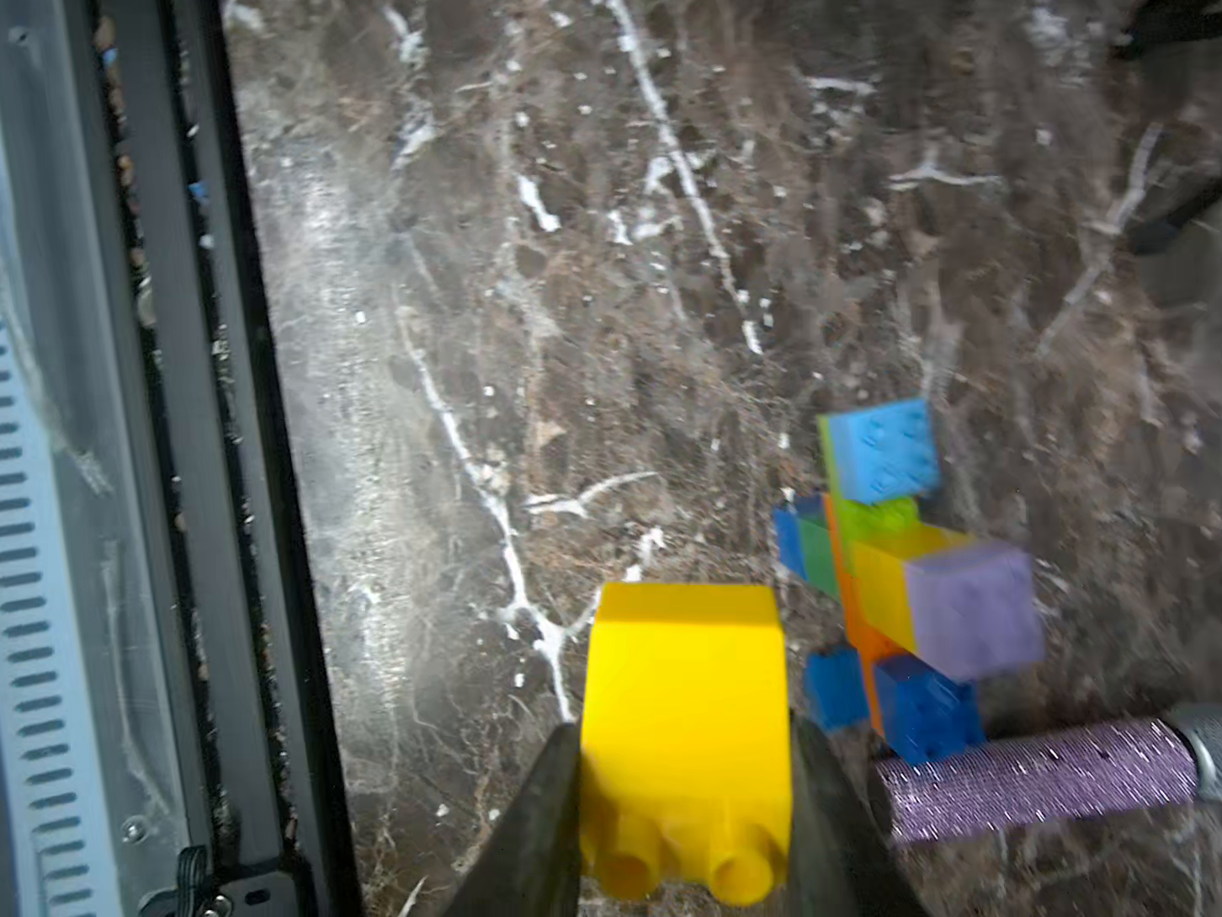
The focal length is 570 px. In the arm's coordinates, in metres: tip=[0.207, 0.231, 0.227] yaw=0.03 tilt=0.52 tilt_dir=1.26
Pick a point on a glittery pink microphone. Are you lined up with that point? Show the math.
Glittery pink microphone: at (1036, 776)
Going straight down, the gripper lands at: (677, 749)
Offset right in the picture ≈ 0.240 m
Offset up in the picture ≈ -0.123 m
Picture right, in the arm's axes = (cos(yaw), sin(yaw)) = (cos(0.03), sin(0.03)) = (1.000, 0.030)
Picture up, in the arm's axes = (-sin(yaw), cos(yaw)) = (-0.030, 1.000)
Move = offset right * picture right + offset up * picture up = 0.240 * (1.000, 0.030) + (-0.123) * (-0.030, 1.000) = (0.244, -0.116) m
Goal = tip + move = (0.207, 0.231) + (0.244, -0.116) = (0.451, 0.115) m
Distance to move = sqrt(0.244^2 + (-0.116)^2) = 0.270 m
Lined up (within 0.02 m)? 0.270 >= 0.02, so no
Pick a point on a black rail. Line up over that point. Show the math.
Black rail: at (259, 431)
Going straight down, the gripper lands at: (677, 749)
Offset right in the picture ≈ -0.171 m
Offset up in the picture ≈ 0.051 m
Picture right, in the arm's axes = (cos(yaw), sin(yaw)) = (cos(0.03), sin(0.03)) = (1.000, 0.030)
Picture up, in the arm's axes = (-sin(yaw), cos(yaw)) = (-0.030, 1.000)
Move = offset right * picture right + offset up * picture up = -0.171 * (1.000, 0.030) + 0.051 * (-0.030, 1.000) = (-0.173, 0.046) m
Goal = tip + move = (0.207, 0.231) + (-0.173, 0.046) = (0.034, 0.277) m
Distance to move = sqrt((-0.173)^2 + 0.046^2) = 0.179 m
Lined up before moving (within 0.02 m)? 0.179 >= 0.02, so no
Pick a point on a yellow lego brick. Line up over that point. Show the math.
Yellow lego brick: at (687, 675)
Going straight down, the gripper lands at: (677, 749)
Offset right in the picture ≈ -0.001 m
Offset up in the picture ≈ 0.014 m
Picture right, in the arm's axes = (cos(yaw), sin(yaw)) = (cos(0.03), sin(0.03)) = (1.000, 0.030)
Picture up, in the arm's axes = (-sin(yaw), cos(yaw)) = (-0.030, 1.000)
Move = offset right * picture right + offset up * picture up = -0.001 * (1.000, 0.030) + 0.014 * (-0.030, 1.000) = (-0.001, 0.014) m
Goal = tip + move = (0.207, 0.231) + (-0.001, 0.014) = (0.206, 0.245) m
Distance to move = sqrt((-0.001)^2 + 0.014^2) = 0.014 m
Lined up before moving (within 0.02 m)? 0.014 < 0.02, so yes
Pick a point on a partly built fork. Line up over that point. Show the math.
Partly built fork: at (905, 598)
Going straight down, the gripper lands at: (677, 749)
Offset right in the picture ≈ 0.095 m
Offset up in the picture ≈ -0.001 m
Picture right, in the arm's axes = (cos(yaw), sin(yaw)) = (cos(0.03), sin(0.03)) = (1.000, 0.030)
Picture up, in the arm's axes = (-sin(yaw), cos(yaw)) = (-0.030, 1.000)
Move = offset right * picture right + offset up * picture up = 0.095 * (1.000, 0.030) + (-0.001) * (-0.030, 1.000) = (0.095, 0.002) m
Goal = tip + move = (0.207, 0.231) + (0.095, 0.002) = (0.302, 0.233) m
Distance to move = sqrt(0.095^2 + 0.002^2) = 0.095 m
Lined up before moving (within 0.02 m)? 0.095 >= 0.02, so no
